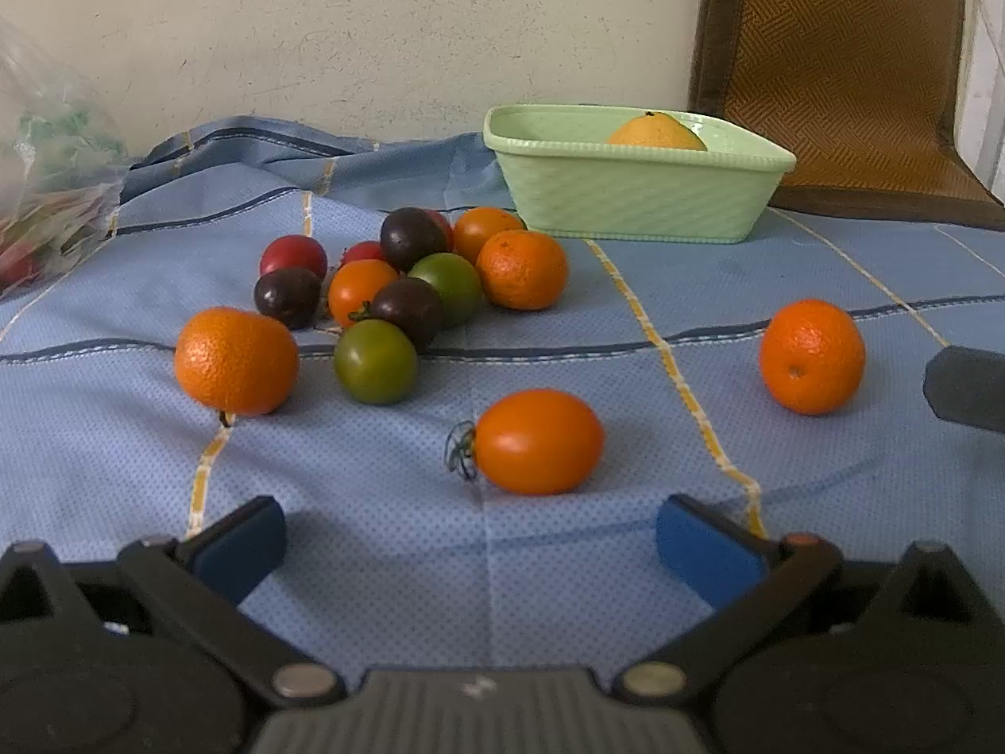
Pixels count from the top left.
**need width of the orange tomato at column 538, row 442
(Unit: cm)**
3.5

**Distance of the orange tomato at column 538, row 442 from the lens in cm?**
14.9

**Is the blue cloth at column 822, row 264 nearer the camera than the round orange at column 812, row 356, or is it the reverse?**
round orange

**Give the depth of the green bowl at column 631, row 193 relative to the camera. (Unit: cm)**
28.6

